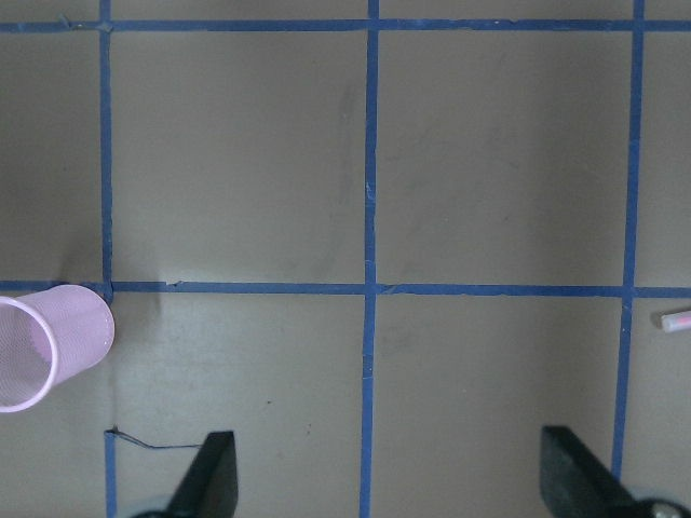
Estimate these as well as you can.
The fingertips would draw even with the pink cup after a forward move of 23 centimetres.
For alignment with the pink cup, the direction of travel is left.
